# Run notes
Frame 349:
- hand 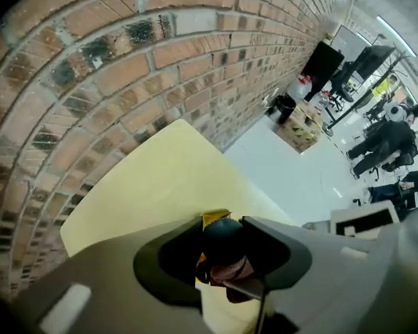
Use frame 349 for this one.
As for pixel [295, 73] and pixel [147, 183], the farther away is pixel [295, 73].
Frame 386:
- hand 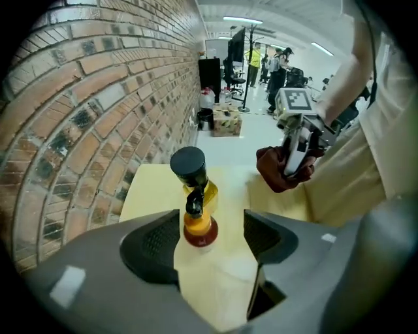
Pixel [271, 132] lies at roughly 1.575 metres from the camera.
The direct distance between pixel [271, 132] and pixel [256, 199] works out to 1.767 metres.
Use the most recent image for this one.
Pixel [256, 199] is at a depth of 0.255 metres.
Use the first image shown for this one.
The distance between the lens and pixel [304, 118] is 1.000 metres.
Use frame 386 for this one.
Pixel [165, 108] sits 0.551 metres from the camera.
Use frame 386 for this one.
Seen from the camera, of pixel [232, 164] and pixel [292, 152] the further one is pixel [232, 164].
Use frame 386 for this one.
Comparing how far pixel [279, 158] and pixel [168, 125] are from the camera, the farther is pixel [168, 125].
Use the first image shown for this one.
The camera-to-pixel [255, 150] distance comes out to 1.176 metres.
